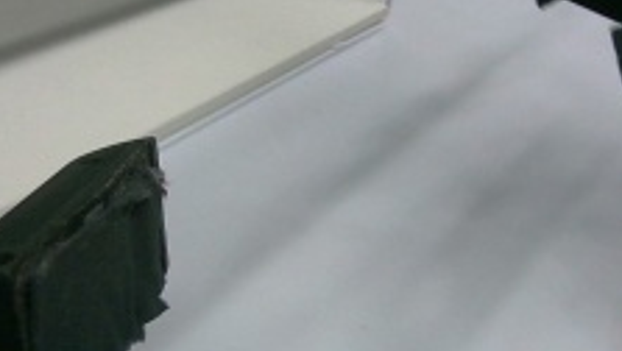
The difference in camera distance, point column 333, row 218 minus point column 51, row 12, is -6.2cm.
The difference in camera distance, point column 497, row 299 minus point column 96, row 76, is -4.9cm.
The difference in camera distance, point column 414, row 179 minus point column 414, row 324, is 6.2cm.
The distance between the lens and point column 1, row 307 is 6.5cm.
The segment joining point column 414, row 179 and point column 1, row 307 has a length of 25.6cm.
